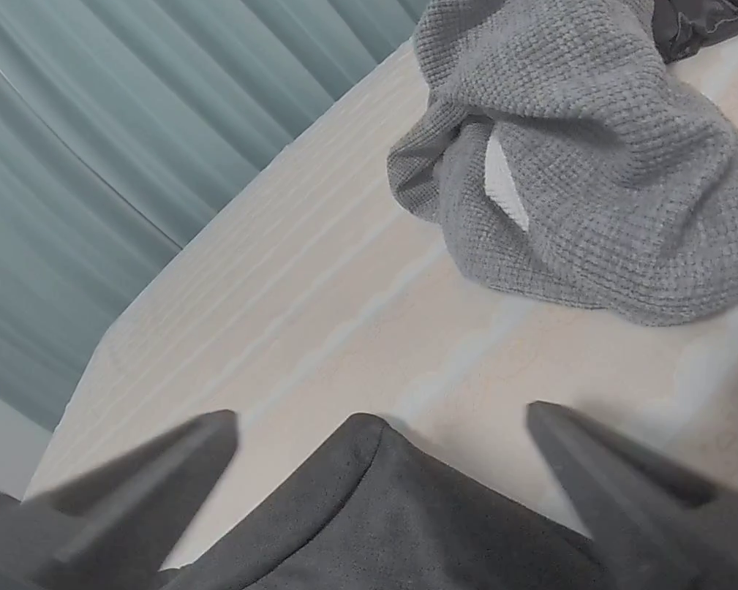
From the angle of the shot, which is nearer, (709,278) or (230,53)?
(709,278)

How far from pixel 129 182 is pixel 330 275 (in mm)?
1300

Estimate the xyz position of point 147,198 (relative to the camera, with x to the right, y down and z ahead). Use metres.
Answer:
(-0.827, -0.331, 1.252)

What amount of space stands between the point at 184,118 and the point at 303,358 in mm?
1230

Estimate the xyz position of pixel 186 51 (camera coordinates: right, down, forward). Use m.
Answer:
(-0.614, -0.775, 1.003)

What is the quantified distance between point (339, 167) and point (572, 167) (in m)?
0.40

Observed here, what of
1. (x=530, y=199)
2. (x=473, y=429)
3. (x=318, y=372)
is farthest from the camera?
(x=318, y=372)

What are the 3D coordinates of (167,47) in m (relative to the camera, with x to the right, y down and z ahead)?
(-0.679, -0.787, 0.982)

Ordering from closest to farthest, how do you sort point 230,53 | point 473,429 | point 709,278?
point 709,278 < point 473,429 < point 230,53

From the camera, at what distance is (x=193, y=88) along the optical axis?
107.8 cm

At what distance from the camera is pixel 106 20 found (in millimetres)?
882

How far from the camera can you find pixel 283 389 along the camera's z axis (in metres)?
0.24

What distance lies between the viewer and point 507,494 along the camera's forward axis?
118mm

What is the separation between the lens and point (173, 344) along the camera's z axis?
19.11 inches

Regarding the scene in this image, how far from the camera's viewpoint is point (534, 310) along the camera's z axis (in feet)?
0.50

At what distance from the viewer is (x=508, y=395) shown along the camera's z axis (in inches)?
5.53

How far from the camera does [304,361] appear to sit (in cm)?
24.9

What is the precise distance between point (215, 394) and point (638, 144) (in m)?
0.33

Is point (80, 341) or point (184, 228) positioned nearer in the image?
point (184, 228)

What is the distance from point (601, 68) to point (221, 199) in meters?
1.39

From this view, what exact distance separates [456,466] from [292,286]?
23.3 centimetres

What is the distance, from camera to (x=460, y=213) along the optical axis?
180 millimetres

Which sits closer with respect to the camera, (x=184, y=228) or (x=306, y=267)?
(x=306, y=267)
